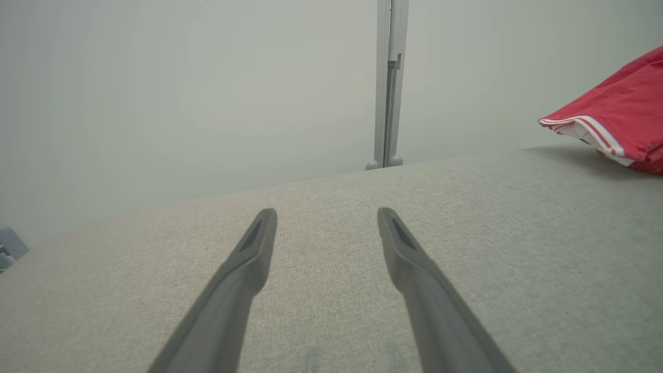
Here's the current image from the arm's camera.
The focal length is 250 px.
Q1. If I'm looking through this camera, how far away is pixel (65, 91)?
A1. The distance from the camera to pixel (65, 91) is 18.5 inches.

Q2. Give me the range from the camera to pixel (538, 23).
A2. Looking through the camera, pixel (538, 23) is about 24.7 inches away.

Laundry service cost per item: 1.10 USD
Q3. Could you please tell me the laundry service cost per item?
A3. The laundry service costs 1.10 USD per item.

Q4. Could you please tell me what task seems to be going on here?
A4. Possibly handling or folding cloth.

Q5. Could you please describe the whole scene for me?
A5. Two grey gripper fingers reach out over a pale, speckled surface that is mostly empty. A red piece of fabric with white trim lies at the right edge. Behind the surface are a plain pale backdrop and a grey upright post.

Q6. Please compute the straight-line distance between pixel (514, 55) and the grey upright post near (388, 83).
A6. Between pixel (514, 55) and the grey upright post near (388, 83), the distance is 14.1 inches.

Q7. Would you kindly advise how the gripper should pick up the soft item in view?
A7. Pinch a loose fold or edge of the fabric gently and lift it slowly so it doesn't snag.

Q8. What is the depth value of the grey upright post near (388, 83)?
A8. The distance from the camera to the grey upright post near (388, 83) is 24.9 inches.

